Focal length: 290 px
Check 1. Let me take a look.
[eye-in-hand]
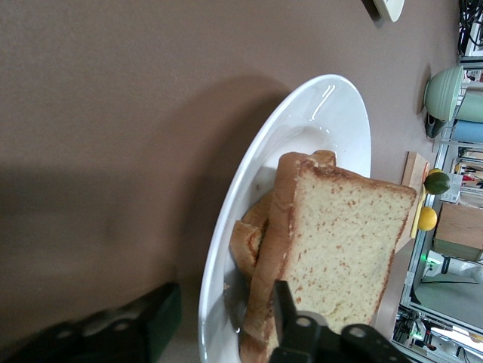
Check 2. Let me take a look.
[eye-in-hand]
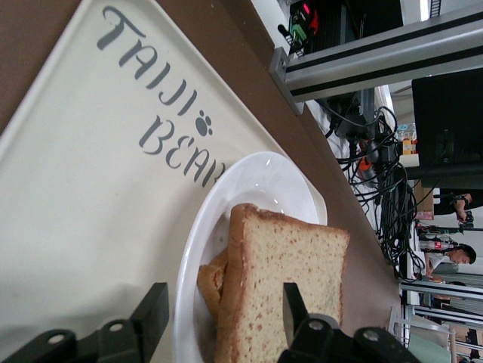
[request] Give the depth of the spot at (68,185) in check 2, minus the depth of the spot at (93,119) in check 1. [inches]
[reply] 1.6
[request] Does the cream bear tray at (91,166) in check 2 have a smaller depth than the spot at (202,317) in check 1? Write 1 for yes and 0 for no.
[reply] 0
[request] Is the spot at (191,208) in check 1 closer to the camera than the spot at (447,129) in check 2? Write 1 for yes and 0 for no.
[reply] 1
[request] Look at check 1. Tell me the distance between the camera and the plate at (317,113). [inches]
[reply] 7.5
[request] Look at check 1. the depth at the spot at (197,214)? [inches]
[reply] 6.0
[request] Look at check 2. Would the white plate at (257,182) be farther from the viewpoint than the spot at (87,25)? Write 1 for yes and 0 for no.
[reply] 1
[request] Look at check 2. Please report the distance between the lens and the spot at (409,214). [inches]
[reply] 41.8
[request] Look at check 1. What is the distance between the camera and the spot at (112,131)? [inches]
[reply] 4.3
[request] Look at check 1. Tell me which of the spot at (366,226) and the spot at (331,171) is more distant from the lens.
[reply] spot at (366,226)
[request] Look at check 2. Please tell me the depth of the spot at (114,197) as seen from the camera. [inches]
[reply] 6.4
